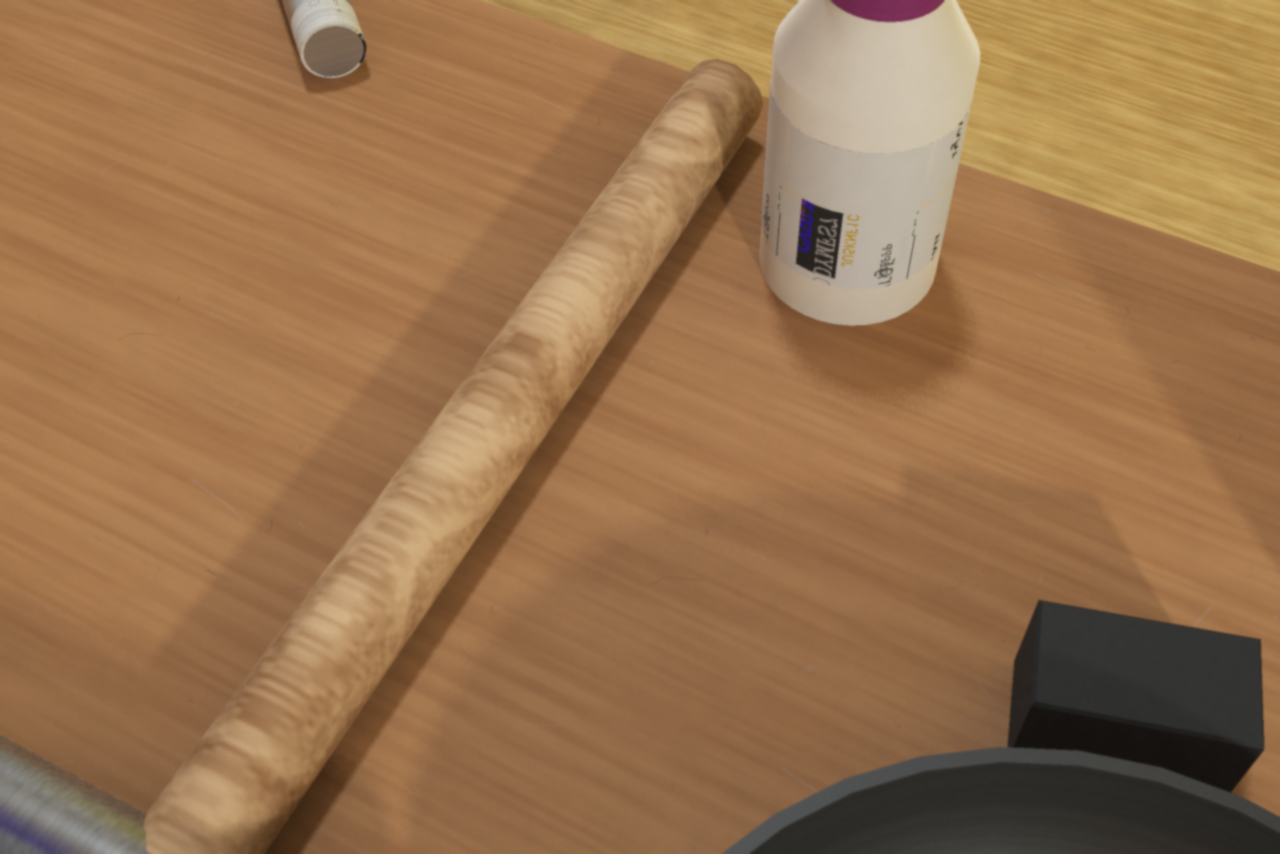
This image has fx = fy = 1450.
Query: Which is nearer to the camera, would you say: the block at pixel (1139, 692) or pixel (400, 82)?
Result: the block at pixel (1139, 692)
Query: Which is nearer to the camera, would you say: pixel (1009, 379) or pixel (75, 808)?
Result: pixel (75, 808)
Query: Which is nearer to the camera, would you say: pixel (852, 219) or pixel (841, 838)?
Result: pixel (841, 838)
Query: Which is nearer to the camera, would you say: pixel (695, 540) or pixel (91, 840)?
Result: pixel (91, 840)
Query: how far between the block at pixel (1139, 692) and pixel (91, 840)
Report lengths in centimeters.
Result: approx. 21.6 cm
